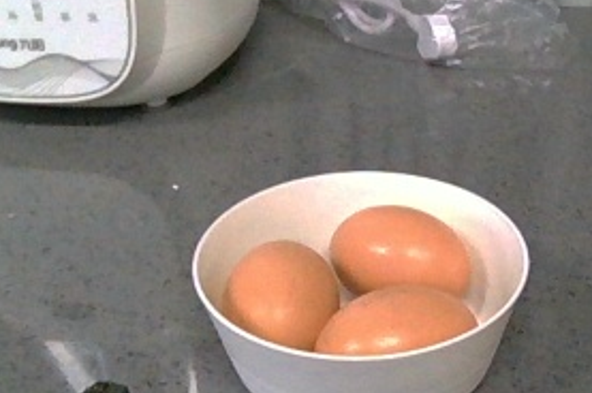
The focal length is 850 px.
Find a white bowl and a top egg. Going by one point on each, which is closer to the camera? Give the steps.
White bowl: at (323, 391), depth ≈ 27.0 cm
Top egg: at (390, 246), depth ≈ 32.2 cm
Compare the depths: 27.0 < 32.2
Answer: white bowl
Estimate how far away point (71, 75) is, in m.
0.47
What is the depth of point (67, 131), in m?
0.50
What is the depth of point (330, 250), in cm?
34.0
